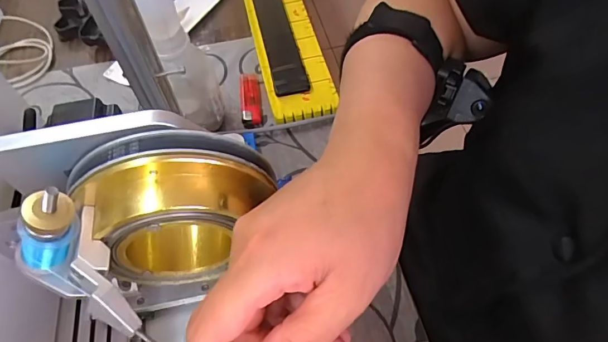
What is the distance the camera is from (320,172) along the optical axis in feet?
0.672

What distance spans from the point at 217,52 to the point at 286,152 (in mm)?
194

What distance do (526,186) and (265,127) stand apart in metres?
0.295

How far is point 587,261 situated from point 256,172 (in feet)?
0.548

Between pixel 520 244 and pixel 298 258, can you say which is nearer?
pixel 298 258

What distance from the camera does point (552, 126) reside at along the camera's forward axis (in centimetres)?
22.5

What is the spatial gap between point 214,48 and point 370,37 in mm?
314

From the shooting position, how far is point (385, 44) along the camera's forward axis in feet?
0.940

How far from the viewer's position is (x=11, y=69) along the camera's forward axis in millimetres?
535

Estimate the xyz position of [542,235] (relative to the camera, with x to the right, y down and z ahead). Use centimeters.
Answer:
(12.7, 3.4, 22.2)

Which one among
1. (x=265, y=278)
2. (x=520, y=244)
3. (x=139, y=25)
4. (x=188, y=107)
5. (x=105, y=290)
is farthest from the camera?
(x=188, y=107)

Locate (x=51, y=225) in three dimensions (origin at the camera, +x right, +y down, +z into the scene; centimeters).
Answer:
(-11.8, 2.5, 19.5)

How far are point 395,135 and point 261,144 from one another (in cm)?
26.0

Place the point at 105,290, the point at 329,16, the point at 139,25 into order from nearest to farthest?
the point at 105,290
the point at 139,25
the point at 329,16

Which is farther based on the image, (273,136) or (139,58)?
(273,136)

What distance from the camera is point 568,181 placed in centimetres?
21.4

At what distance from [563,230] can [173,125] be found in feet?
0.681

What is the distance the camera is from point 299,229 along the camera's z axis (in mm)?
181

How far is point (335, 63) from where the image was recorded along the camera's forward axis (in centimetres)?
141.5

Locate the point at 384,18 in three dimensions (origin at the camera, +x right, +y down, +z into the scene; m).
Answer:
(0.057, -0.107, 0.293)

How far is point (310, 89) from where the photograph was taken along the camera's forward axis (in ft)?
1.604

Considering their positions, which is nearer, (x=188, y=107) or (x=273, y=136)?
(x=188, y=107)

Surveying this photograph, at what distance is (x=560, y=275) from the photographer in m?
0.202
